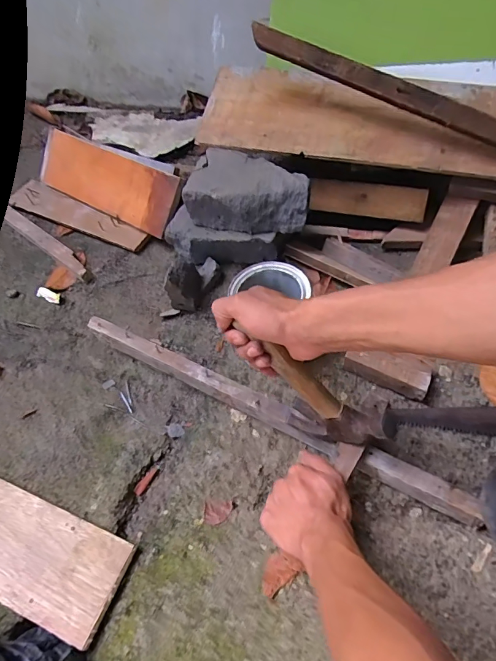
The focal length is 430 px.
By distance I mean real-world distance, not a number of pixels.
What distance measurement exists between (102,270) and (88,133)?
428 mm

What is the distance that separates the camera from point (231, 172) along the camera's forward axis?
0.691 meters

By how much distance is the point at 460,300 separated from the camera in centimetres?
29.1

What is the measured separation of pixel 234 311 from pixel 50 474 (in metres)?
0.389

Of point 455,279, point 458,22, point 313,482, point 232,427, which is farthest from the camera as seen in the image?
point 458,22

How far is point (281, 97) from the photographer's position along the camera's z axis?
73.4cm

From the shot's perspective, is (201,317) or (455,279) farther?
(201,317)

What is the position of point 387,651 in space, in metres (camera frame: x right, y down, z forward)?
(0.071, 0.164, 0.220)

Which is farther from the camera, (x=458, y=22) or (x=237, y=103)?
(x=458, y=22)

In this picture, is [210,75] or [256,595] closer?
[256,595]

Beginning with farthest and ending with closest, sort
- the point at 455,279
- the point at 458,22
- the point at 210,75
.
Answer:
1. the point at 210,75
2. the point at 458,22
3. the point at 455,279

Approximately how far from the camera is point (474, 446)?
0.572 metres

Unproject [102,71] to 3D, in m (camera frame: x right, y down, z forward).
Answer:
(-0.353, -0.628, 1.045)

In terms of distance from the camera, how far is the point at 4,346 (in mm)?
712

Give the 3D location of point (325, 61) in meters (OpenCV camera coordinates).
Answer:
(0.113, -0.392, 0.627)

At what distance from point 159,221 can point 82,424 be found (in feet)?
1.215

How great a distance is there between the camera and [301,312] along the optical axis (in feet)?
1.238

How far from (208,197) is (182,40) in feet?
1.760

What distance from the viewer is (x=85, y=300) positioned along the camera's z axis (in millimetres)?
756

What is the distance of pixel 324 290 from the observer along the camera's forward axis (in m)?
0.701

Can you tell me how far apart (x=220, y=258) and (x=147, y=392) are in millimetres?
264

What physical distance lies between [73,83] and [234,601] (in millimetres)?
1164

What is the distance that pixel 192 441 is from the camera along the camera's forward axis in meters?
0.603
